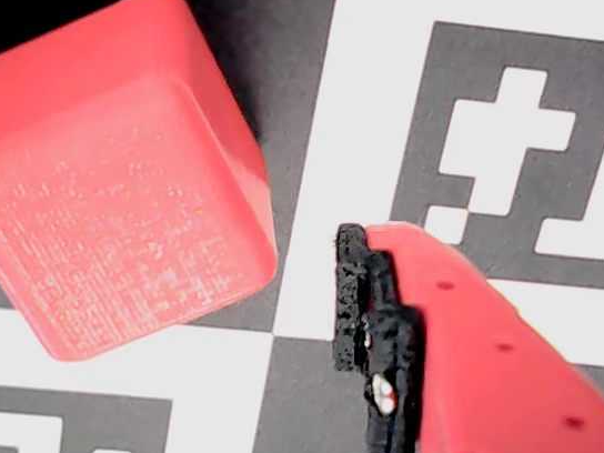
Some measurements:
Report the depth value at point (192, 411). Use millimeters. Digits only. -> 111
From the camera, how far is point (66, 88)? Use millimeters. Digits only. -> 67
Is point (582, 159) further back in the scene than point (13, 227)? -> yes
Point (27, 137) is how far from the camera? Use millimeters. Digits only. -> 65
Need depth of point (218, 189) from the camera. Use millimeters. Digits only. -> 71
